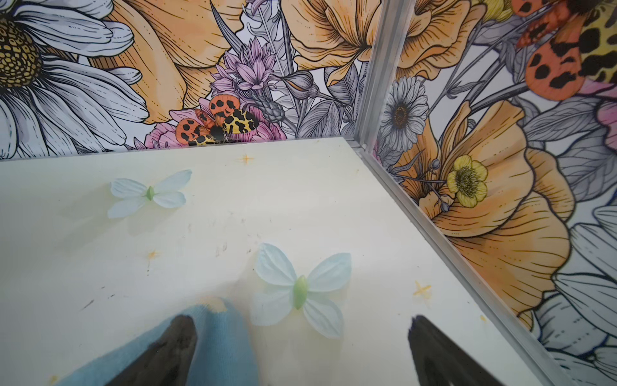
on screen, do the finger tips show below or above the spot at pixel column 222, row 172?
below
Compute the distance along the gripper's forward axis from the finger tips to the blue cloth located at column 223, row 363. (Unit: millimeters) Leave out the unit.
33
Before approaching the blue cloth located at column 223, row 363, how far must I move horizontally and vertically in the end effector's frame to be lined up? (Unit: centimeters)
left: 6.2, down: 9.0
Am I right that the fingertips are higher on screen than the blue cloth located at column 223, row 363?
yes
